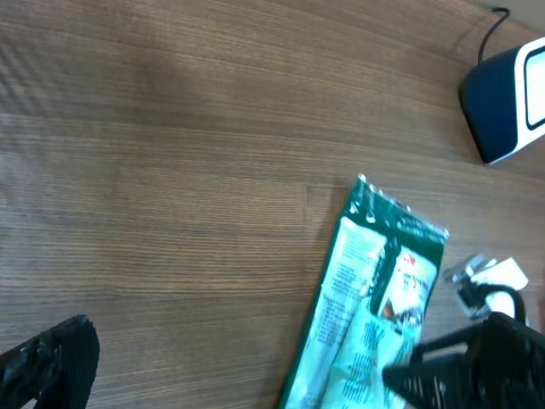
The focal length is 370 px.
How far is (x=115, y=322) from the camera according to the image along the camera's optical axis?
276mm

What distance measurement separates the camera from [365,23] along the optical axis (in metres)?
0.409

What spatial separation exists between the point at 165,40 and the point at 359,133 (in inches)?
8.07

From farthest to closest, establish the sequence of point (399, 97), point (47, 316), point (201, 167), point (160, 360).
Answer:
point (399, 97) > point (201, 167) > point (160, 360) > point (47, 316)

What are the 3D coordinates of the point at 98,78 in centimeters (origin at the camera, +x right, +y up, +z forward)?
(-13.7, 9.9, 29.7)

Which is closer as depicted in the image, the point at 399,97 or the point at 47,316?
the point at 47,316

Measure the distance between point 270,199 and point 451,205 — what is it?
22.5cm

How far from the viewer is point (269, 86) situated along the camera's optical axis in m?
0.352

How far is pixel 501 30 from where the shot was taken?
502 mm

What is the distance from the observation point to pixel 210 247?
0.310 meters

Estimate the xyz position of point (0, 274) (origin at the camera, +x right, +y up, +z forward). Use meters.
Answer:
(-0.184, -0.047, 0.256)

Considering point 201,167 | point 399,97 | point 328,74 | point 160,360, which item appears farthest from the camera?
point 399,97

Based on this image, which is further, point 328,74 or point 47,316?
point 328,74

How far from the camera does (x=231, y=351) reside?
0.993ft

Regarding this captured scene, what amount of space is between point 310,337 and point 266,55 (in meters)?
0.266

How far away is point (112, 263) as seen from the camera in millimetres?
282

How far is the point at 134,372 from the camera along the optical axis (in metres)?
0.276

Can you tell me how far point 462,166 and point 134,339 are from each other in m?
0.395

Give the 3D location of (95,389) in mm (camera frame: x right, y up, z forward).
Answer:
(-125, -131, 265)

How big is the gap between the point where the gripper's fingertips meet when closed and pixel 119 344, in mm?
225

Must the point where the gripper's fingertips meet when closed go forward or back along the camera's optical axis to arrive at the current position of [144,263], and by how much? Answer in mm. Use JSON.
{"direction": "forward", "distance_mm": 194}

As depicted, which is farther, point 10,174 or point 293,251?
point 293,251

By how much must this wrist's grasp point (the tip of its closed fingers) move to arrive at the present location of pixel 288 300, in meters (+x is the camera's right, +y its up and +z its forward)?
(0.011, -0.051, 0.232)

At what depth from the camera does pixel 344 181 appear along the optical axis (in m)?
0.367

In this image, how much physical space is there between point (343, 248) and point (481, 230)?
0.682 feet

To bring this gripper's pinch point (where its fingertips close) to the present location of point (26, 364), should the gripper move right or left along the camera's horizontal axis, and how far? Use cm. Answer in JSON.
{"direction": "left", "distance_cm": 5.1}

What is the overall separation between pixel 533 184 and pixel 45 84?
1.847 ft
